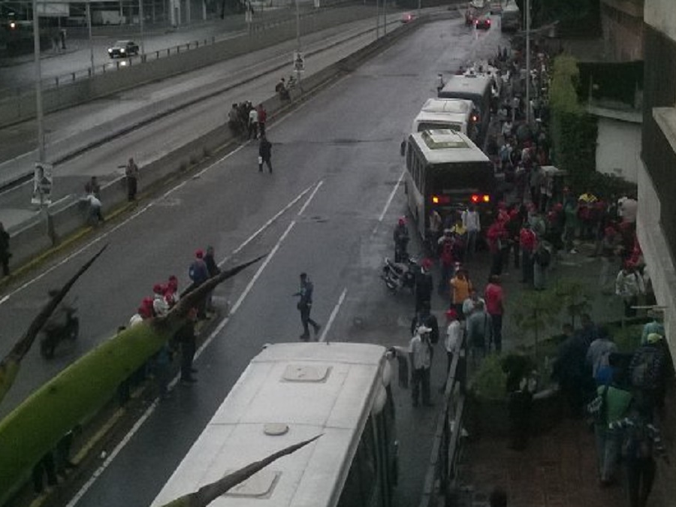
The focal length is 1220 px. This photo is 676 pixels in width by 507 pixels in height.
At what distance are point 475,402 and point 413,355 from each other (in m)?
2.13

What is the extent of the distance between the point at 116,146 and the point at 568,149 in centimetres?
2018

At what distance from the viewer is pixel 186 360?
18233mm

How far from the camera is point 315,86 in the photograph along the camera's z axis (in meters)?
63.5

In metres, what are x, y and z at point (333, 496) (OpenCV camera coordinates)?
(-0.04, 1.85, 9.34)

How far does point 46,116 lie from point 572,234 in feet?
105

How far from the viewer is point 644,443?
477 inches

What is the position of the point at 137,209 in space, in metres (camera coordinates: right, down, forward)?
(-5.51, -1.22, 33.56)

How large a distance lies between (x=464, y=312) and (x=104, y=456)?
6.01 m

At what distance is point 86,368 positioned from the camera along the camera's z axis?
2945 millimetres

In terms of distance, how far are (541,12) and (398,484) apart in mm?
62163

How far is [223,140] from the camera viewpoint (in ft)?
148

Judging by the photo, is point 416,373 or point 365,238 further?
point 365,238

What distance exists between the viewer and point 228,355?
2011cm

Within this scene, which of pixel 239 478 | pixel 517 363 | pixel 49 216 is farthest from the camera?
pixel 49 216

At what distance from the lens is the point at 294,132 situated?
158 ft

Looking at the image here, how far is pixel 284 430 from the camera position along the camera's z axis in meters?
10.3

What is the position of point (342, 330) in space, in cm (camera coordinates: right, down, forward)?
(9, 137, 2161)

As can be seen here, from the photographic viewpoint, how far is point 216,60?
3130 inches

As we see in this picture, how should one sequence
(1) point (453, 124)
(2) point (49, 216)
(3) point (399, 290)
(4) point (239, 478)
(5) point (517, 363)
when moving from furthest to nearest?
(1) point (453, 124)
(2) point (49, 216)
(3) point (399, 290)
(5) point (517, 363)
(4) point (239, 478)

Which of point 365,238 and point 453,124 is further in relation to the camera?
point 453,124

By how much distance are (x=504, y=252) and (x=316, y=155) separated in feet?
60.6

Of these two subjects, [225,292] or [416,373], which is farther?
[225,292]
